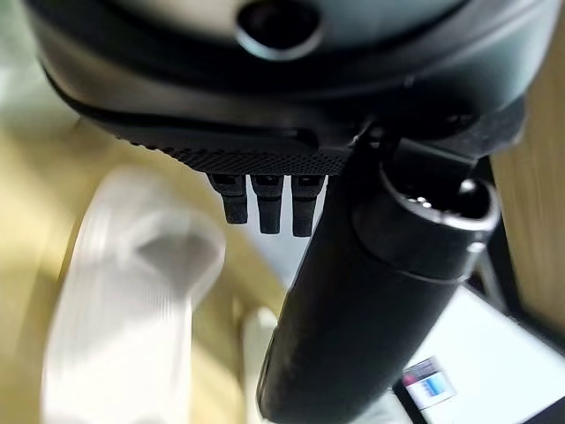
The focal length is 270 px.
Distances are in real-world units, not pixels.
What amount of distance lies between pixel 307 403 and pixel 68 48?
0.114m

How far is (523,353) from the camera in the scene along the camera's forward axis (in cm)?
30.1

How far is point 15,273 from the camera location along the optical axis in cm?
18.7

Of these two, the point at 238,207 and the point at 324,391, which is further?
the point at 238,207

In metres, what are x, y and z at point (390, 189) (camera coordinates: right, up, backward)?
(0.019, 0.007, -0.053)

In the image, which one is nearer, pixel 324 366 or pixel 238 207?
pixel 324 366

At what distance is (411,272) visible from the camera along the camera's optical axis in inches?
2.33

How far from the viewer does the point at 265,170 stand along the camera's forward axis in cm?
8.7

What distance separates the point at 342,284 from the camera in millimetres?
66

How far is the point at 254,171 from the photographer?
9.1 cm

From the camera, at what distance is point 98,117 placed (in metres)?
0.056

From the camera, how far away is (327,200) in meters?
0.070

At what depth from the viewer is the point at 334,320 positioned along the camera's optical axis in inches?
2.82

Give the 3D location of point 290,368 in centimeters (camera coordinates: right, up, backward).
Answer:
(-0.2, -5.0, -9.1)

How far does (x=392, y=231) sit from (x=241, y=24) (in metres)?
0.045

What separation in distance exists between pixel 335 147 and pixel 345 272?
0.097 ft

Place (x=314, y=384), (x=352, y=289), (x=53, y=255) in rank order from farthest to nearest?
(x=53, y=255) → (x=314, y=384) → (x=352, y=289)

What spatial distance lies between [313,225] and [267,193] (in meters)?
0.052

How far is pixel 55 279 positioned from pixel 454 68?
0.271 metres

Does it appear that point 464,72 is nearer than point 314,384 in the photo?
Yes

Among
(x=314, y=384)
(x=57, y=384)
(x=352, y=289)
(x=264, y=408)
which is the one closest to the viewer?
(x=352, y=289)

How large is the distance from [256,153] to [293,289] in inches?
1.68

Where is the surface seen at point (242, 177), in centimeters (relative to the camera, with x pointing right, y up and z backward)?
(-2.7, 2.3, -13.4)
